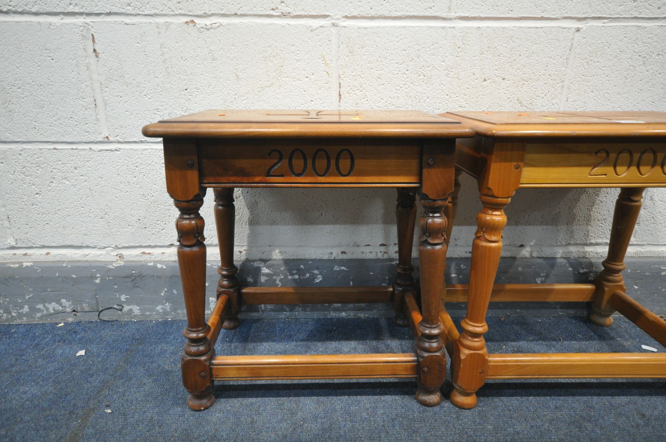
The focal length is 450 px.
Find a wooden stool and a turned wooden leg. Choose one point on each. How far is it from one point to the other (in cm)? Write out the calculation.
Wooden stool: pixel (310, 165), depth ≈ 58.6 cm
Turned wooden leg: pixel (479, 303), depth ≈ 65.9 cm
Difference in the image plane ≈ 31.3 cm
Depth difference = 65.9 - 58.6 = 7.3 cm
Straight-line distance = sqrt(difference in the image plane^2 + depth difference^2) = sqrt(31.3^2 + 7.3^2) = 32.1 cm
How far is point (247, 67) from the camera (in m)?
0.829
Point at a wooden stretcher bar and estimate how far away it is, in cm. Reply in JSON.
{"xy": [313, 367], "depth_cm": 67.5}
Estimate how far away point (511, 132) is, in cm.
56.4
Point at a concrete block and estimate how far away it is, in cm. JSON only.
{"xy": [209, 69], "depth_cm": 82.6}
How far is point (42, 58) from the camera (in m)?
0.809
